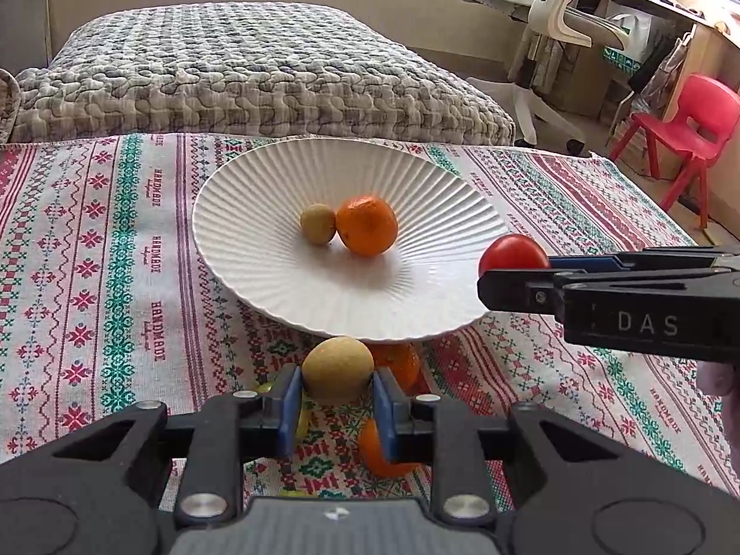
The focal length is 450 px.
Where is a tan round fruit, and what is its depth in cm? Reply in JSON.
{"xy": [338, 368], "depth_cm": 15.0}
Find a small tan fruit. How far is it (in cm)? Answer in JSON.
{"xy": [318, 223], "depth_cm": 30.2}
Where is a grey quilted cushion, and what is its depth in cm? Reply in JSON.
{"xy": [254, 68], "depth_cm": 42.9}
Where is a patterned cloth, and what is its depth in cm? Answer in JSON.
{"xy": [69, 295], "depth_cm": 24.6}
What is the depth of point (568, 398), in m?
0.24
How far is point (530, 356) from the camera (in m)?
0.27
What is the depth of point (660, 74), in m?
1.21
